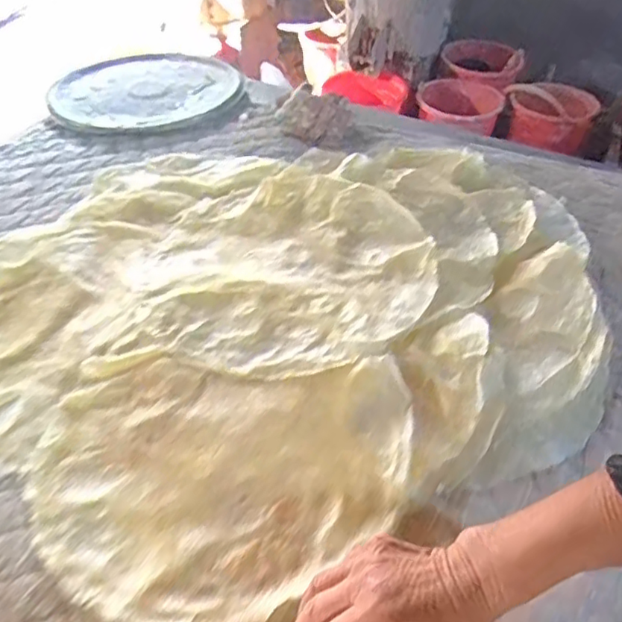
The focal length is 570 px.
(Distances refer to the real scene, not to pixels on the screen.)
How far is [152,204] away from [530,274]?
513 millimetres

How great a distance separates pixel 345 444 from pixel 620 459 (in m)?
0.239

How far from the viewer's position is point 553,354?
0.619 metres

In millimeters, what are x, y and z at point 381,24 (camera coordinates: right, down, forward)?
(230, -937, 1879)

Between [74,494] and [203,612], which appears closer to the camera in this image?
[203,612]

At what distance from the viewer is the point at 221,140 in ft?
3.122

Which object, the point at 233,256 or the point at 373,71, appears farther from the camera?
the point at 373,71

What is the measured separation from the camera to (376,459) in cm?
53.6

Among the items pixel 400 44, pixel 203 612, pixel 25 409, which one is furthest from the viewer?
pixel 400 44

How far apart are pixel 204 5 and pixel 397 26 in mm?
799

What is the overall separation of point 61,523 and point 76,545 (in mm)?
27

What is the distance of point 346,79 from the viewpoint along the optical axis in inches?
77.02

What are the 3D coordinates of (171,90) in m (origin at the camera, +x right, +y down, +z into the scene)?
(-0.258, -0.408, 1.065)

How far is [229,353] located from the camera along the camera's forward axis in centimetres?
62.4

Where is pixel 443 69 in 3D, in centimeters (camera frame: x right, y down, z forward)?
(46.3, -84.5, 201.2)

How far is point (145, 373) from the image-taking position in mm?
608

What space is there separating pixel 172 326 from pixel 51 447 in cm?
17.3

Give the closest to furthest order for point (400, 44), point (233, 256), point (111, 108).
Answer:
point (233, 256) → point (111, 108) → point (400, 44)

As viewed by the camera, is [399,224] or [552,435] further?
[399,224]

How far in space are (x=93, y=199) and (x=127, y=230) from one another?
4.55 inches

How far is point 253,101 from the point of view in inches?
41.00

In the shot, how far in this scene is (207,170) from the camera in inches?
34.48

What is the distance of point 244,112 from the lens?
1.010 metres
